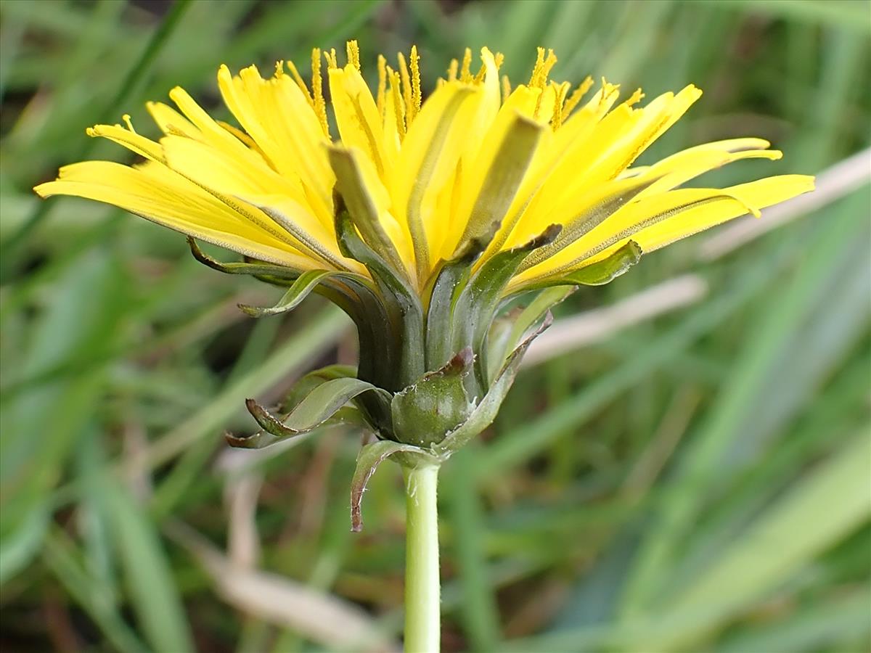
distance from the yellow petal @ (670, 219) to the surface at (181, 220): 2.5 cm
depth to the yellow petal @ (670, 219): 6.6 cm
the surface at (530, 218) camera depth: 6.3 cm
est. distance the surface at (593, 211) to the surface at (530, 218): 0.4 cm
